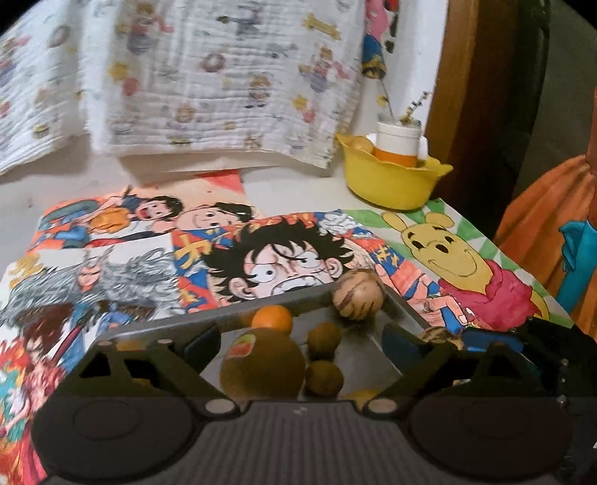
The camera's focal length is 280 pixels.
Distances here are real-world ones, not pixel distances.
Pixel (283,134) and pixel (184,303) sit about 0.336 m from each other.
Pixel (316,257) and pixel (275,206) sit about 0.148 m from each other.
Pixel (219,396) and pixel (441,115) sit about 0.620 m from each other.
